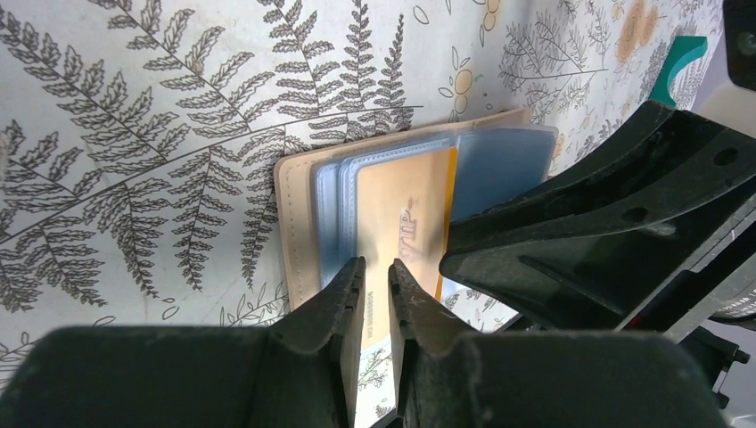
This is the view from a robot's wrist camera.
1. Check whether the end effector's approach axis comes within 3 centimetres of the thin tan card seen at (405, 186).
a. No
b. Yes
b. Yes
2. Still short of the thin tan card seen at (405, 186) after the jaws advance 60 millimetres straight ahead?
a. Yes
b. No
b. No
